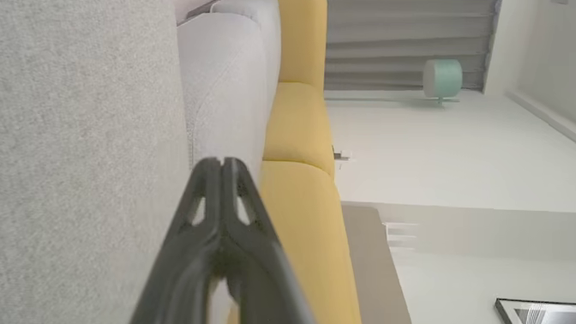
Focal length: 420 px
In terms of distance from the camera, does the spot at pixel 510,203 exceed the spot at pixel 221,233? yes
Is the spot at pixel 510,233 less than 1.1 m out from the lens? no
Is the spot at pixel 372,52 out past 2 m from the camera? yes
In this picture, how far from the camera is the spot at pixel 366,126? (Unit: metres) ~3.06 m
Camera-to-spot at pixel 26,111 range? (Unit: metres) ~0.15 m
The spot at pixel 39,302 is how far from the camera? (Unit: metres) ~0.16 m
Quick check: how far is the spot at pixel 372,52 from the spot at pixel 221,233? (Unit: metres) ~3.79 m
